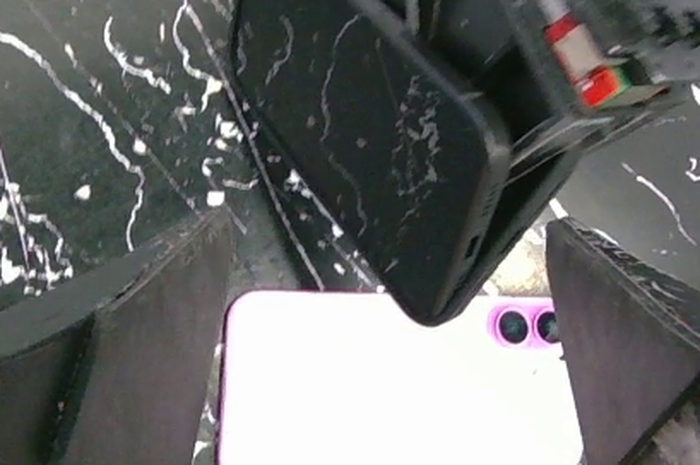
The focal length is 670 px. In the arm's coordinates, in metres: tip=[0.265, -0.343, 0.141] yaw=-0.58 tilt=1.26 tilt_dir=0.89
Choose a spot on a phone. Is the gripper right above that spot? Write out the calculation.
Phone: at (396, 146)
Where the gripper would land: (297, 308)
Offset right in the picture: about 0.007 m
Offset up in the picture: about 0.031 m
Picture right, in the arm's axes = (cos(yaw), sin(yaw)) = (cos(-0.58), sin(-0.58)) = (0.836, -0.548)
Picture up, in the arm's axes = (-sin(yaw), cos(yaw)) = (0.548, 0.836)
Move = offset right * picture right + offset up * picture up = 0.007 * (0.836, -0.548) + 0.031 * (0.548, 0.836) = (0.023, 0.022) m
New position = tip + move = (0.265, -0.343) + (0.023, 0.022) = (0.288, -0.321) m
Distance to move = sqrt(0.023^2 + 0.022^2) = 0.032 m
Lined up (within 0.02 m)? 0.032 >= 0.02, so no
